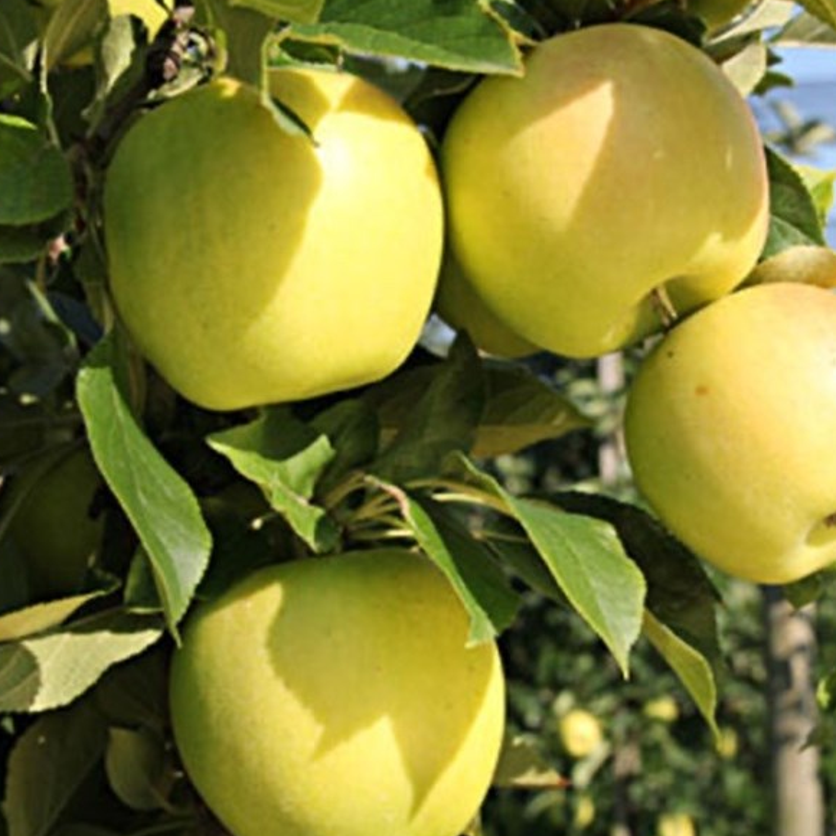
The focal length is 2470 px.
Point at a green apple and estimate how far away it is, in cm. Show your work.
Position in the image: (339, 711)
Endpoints: (169, 685), (500, 734)
Span in pixels = √((500 − 169)² + (734 − 685)²) = 335 px
Actual span ≈ 8.1 cm
Depth = focal length × actual span / span in pixels = 2470 × 8.1 / 335 = 59.7 cm
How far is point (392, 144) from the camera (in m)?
0.577
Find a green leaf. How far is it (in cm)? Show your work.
Position in the image: (144, 482)
Endpoints: (90, 355), (190, 600)
Span in pixels = √((190 − 90)² + (600 − 355)²) = 265 px
Actual span ≈ 6.0 cm
Depth = focal length × actual span / span in pixels = 2470 × 6.0 / 265 = 55.9 cm
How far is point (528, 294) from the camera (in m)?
0.593
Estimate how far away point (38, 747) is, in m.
0.670
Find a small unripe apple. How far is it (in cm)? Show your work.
Position in the image: (274, 239)
Endpoints: (118, 312), (433, 165)
Span in pixels = √((433 − 118)² + (312 − 165)²) = 348 px
Actual span ≈ 8.0 cm
Depth = focal length × actual span / span in pixels = 2470 × 8.0 / 348 = 56.8 cm
